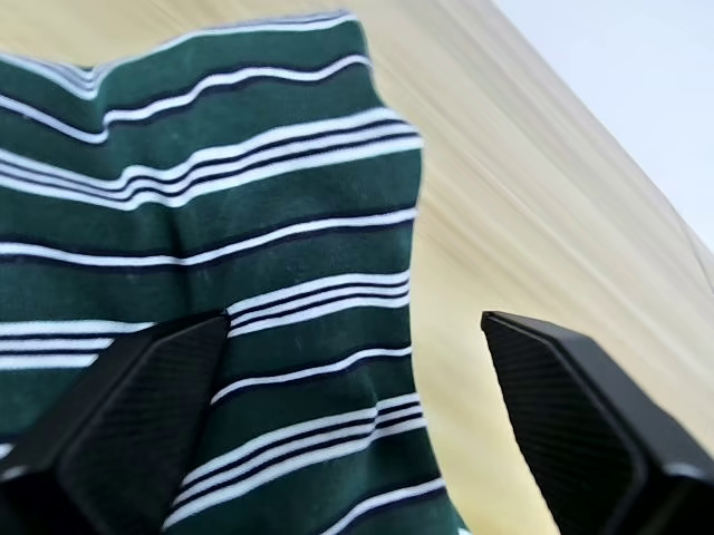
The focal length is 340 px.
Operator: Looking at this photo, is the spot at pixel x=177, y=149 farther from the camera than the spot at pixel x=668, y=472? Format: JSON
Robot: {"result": true}
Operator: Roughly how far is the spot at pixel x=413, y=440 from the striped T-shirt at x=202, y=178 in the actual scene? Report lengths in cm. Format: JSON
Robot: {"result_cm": 9.0}
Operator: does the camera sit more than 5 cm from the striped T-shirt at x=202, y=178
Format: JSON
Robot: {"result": true}
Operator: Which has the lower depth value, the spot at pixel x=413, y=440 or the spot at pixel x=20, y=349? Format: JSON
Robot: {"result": "spot at pixel x=20, y=349"}
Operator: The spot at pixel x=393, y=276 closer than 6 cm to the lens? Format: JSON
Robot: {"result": false}
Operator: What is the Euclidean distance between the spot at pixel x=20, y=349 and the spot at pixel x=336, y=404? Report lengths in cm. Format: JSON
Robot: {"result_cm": 6.3}
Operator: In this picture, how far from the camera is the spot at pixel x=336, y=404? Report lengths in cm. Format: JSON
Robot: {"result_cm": 8.5}
